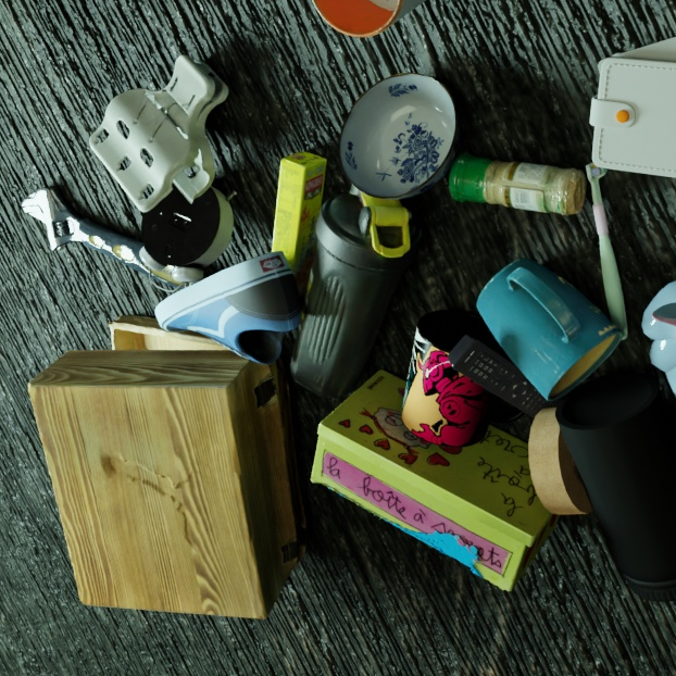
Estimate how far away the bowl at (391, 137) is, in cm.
86.7
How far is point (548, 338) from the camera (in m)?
0.790
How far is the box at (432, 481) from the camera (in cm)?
93.2
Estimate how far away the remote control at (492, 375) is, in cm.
86.9
